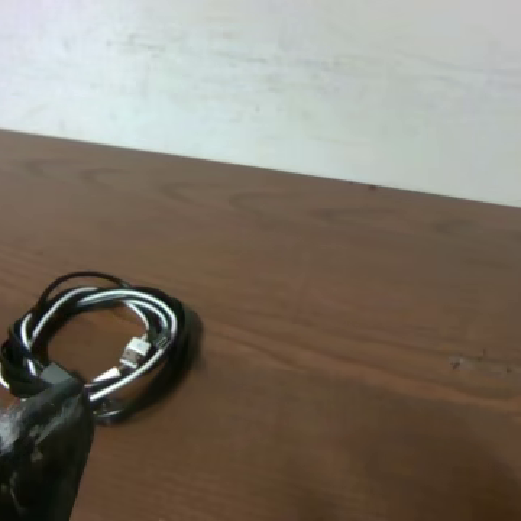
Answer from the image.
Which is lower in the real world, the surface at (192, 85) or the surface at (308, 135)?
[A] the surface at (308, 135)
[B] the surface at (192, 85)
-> A
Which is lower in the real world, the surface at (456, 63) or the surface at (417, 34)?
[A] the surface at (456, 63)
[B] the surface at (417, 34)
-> A
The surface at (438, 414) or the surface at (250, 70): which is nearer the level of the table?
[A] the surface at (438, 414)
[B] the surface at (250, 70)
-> A
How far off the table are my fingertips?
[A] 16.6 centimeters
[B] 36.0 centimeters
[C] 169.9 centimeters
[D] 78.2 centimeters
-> A
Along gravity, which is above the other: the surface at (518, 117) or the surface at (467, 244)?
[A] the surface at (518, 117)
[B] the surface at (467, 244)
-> A
